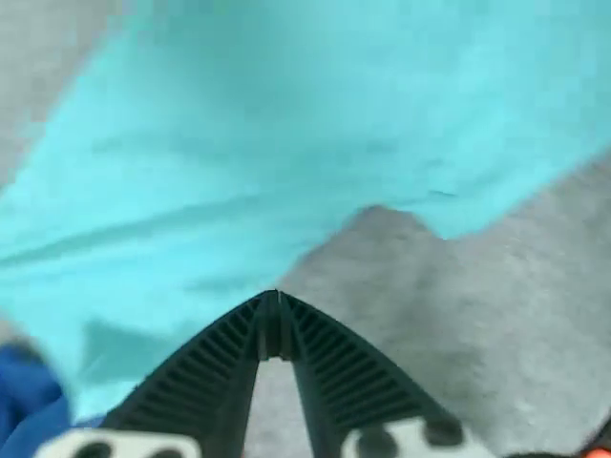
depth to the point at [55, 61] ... 8.3 in
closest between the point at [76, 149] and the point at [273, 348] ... the point at [273, 348]
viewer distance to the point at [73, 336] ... 9.9 in
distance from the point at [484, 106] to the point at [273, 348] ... 6.1 in
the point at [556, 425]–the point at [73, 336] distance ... 11.1 in
